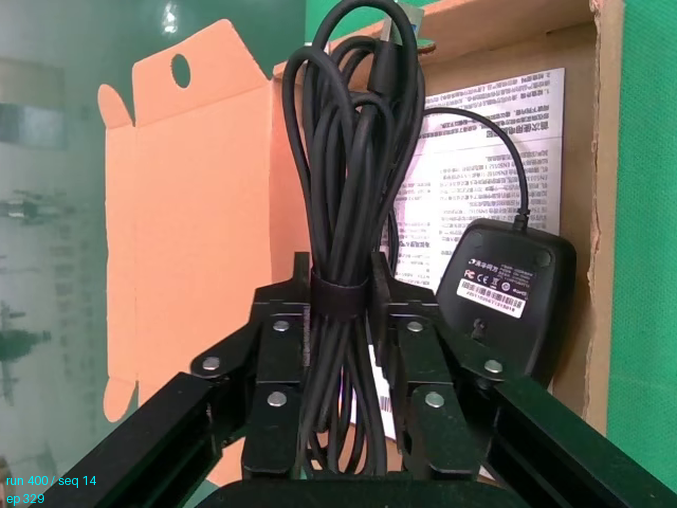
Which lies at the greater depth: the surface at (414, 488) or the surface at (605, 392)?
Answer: The surface at (605, 392).
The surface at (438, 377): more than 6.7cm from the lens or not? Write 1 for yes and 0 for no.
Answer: 1
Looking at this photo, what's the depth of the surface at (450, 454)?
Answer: 7.9cm.
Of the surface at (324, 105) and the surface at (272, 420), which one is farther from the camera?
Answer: The surface at (324, 105).
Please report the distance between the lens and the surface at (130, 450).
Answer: 7.9cm.
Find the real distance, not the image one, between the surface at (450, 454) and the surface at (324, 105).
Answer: 10.5cm.
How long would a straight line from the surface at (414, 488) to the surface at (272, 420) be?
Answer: 3.0cm.
